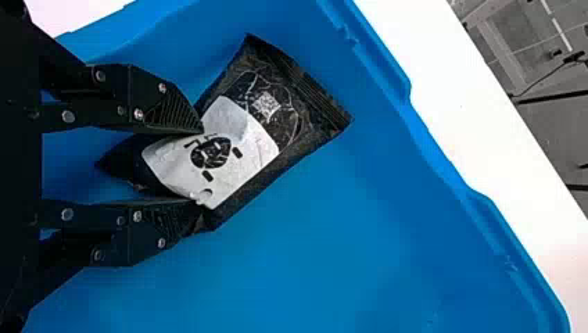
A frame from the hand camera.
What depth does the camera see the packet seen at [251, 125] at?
18.1 centimetres
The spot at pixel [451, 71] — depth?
30.3 centimetres
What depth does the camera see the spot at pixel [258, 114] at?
18.4 centimetres
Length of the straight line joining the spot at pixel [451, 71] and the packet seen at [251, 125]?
23.3 centimetres
